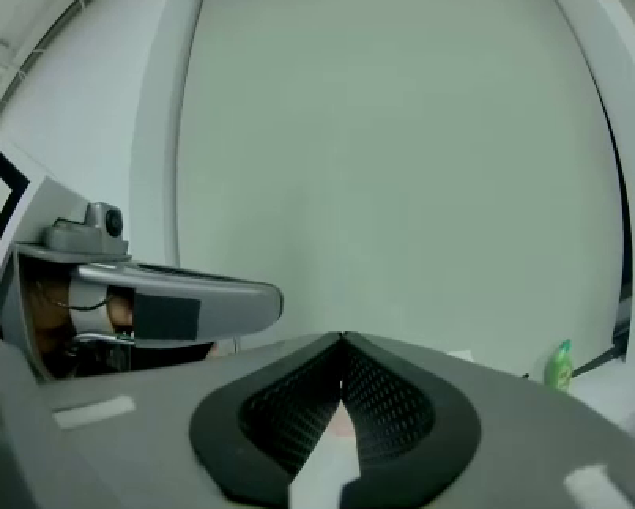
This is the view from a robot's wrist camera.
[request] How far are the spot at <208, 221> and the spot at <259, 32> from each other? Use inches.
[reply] Taking depth into account, the spot at <208, 221> and the spot at <259, 32> are 26.2 inches apart.
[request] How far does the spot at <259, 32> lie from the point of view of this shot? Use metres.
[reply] The camera is separated from the spot at <259, 32> by 0.610 metres.
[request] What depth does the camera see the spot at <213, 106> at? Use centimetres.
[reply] The depth of the spot at <213, 106> is 65.7 centimetres.
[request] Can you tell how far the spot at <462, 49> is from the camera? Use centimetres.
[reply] Relative to the camera, the spot at <462, 49> sits at a depth of 48.8 centimetres.
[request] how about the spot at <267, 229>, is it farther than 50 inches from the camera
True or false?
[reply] False.
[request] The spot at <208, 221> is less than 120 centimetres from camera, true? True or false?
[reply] True.
